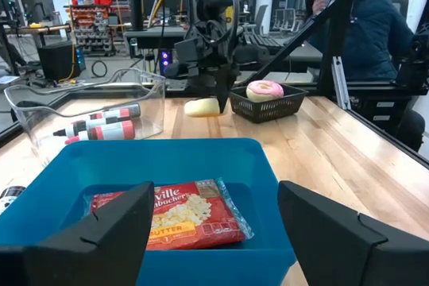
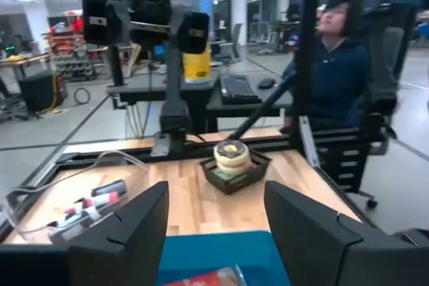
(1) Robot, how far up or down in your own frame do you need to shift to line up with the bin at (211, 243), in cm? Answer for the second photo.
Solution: 23.8cm down
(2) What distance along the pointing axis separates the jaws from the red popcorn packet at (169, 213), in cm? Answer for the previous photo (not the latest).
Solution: ~14.8cm
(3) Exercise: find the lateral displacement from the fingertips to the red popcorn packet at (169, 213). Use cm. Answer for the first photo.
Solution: 3.9cm left
